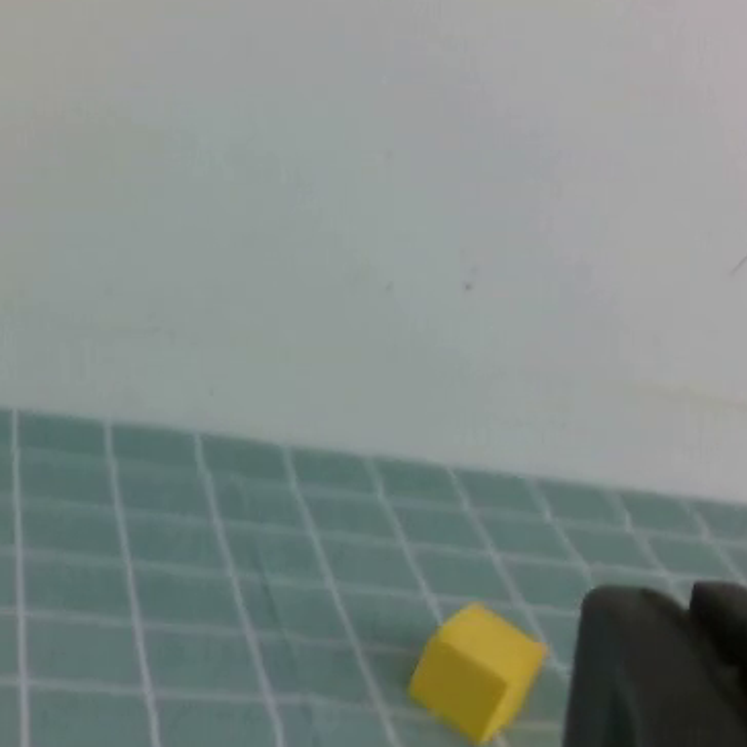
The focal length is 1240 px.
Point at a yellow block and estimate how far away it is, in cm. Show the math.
Location: (477, 672)
Edge pixels: (443, 721), (509, 622)
Apparent span = √((509 − 443)² + (721 − 622)²) = 119 px
Real span ≈ 4.9 cm
Depth = focal length × real span / apparent span = 1240 × 4.9 / 119 = 51.1 cm
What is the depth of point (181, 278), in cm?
63.3
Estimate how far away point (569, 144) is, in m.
0.631
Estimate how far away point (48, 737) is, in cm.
44.9
